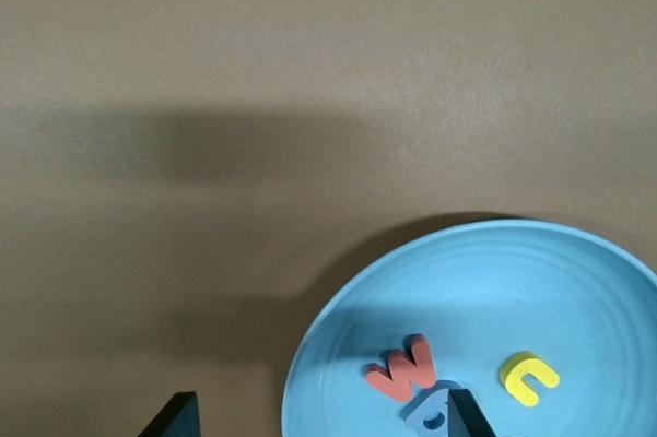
(1) How far is the blue letter at (433, 411) from where the fingertips are? Answer in inches. Just the number.
Solution: 3
(2) How far is the blue round plate at (612, 305) from where the fingertips are? Answer in inches. Just the number.
Solution: 6
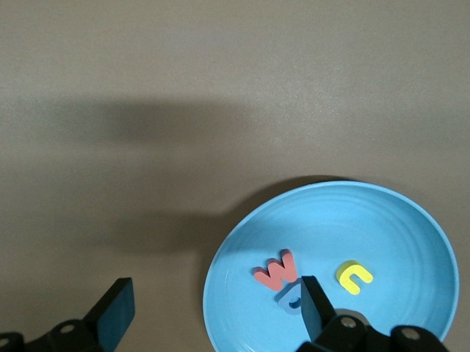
(3) How far is the blue plate at (411, 228) from where the fingertips are? Answer in inches. Just the number.
Solution: 6
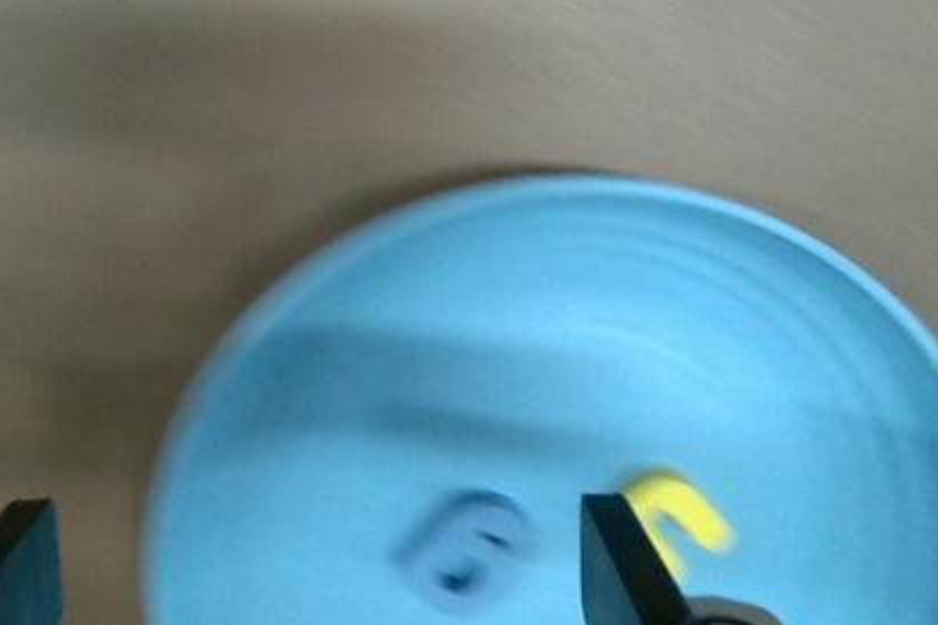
(4) How far is the blue plate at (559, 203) from where the fingertips are? Answer in inches. Just the number.
Solution: 3
